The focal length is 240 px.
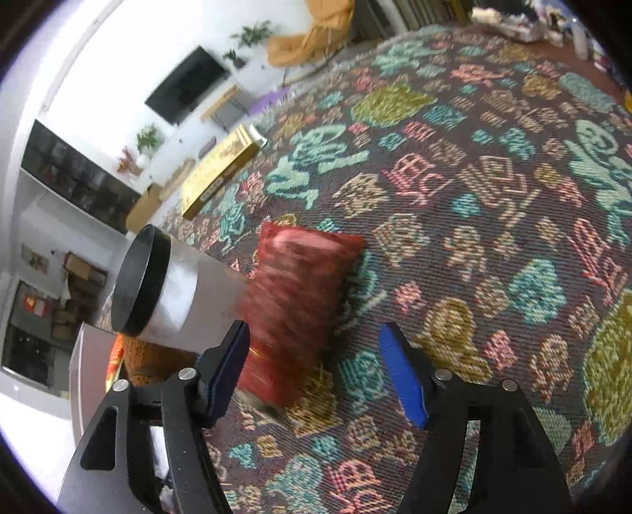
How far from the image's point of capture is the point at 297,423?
0.420 feet

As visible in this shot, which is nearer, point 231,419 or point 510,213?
point 510,213

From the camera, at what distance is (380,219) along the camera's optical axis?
0.16 m

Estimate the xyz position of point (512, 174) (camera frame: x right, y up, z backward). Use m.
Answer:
(0.133, 0.059, -0.115)

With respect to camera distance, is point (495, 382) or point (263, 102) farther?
point (263, 102)

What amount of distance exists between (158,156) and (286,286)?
3201 mm

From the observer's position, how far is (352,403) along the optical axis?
118 mm

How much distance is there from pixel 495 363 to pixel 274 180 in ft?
0.81

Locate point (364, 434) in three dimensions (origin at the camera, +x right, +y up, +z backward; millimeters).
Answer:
(28, -92, -106)

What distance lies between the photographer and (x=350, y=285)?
0.15 metres

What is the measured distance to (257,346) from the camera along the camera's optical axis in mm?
123

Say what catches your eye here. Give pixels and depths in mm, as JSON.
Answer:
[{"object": "tabletop", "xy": [494, 197], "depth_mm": 118}, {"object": "red pouch", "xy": [296, 308], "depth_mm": 127}, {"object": "jar", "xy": [169, 292], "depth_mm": 114}]

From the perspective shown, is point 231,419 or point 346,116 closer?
point 231,419

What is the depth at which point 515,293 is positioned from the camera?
0.307 ft

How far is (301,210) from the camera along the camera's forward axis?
0.20 metres

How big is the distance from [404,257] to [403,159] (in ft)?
0.28

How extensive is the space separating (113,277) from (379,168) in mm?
3797

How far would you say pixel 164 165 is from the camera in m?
2.48
